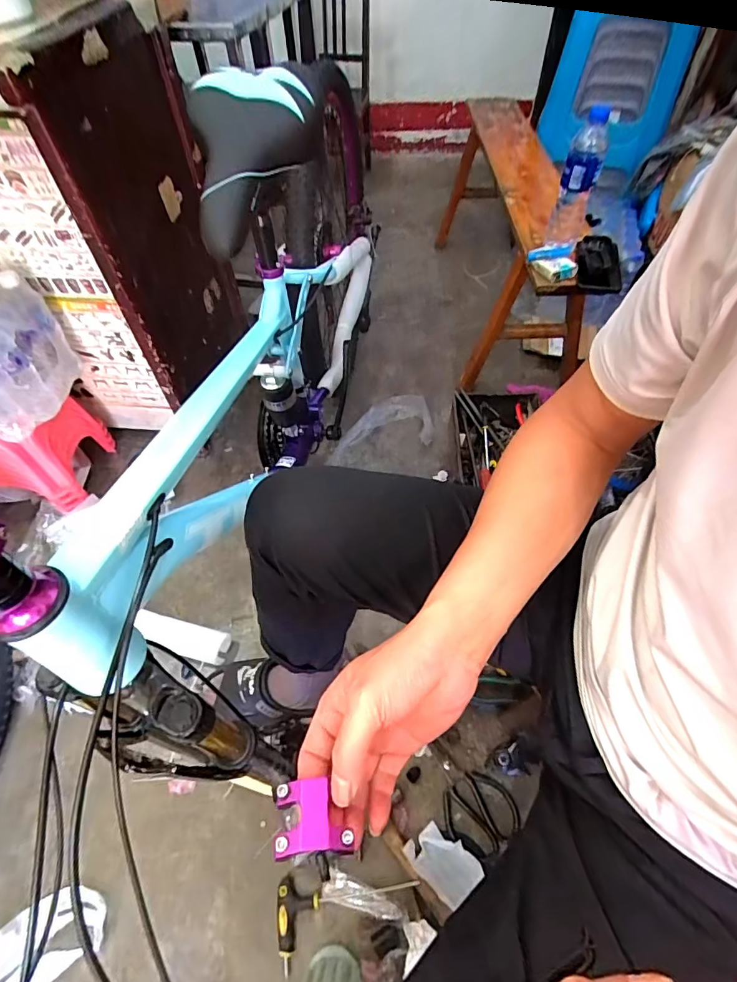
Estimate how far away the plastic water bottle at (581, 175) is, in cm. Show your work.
Opposite edges: (603, 104), (556, 246)
Physical span ~ 28.4 cm
Span in the image = sqrt((603 - 556)**2 + (246 - 104)**2) = 150 px
Focal length ~ 460 px
Depth = focal length * physical span / span in the image = 460 * 28.4 / 150 = 87.1 cm
